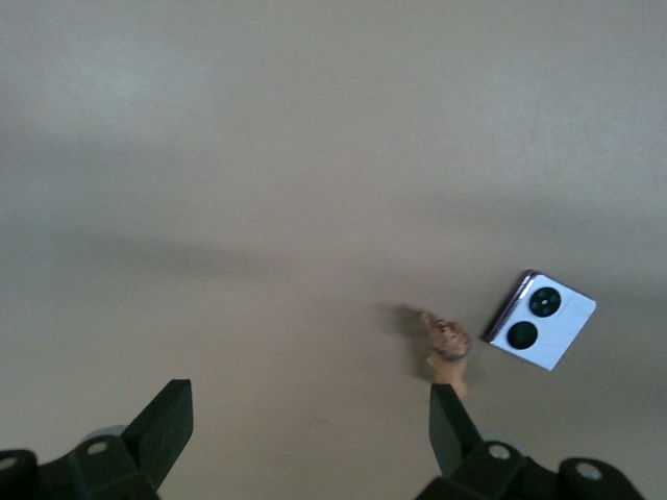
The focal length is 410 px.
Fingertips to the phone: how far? 12.7 inches
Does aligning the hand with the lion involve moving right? yep
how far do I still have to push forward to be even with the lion 7.1 inches
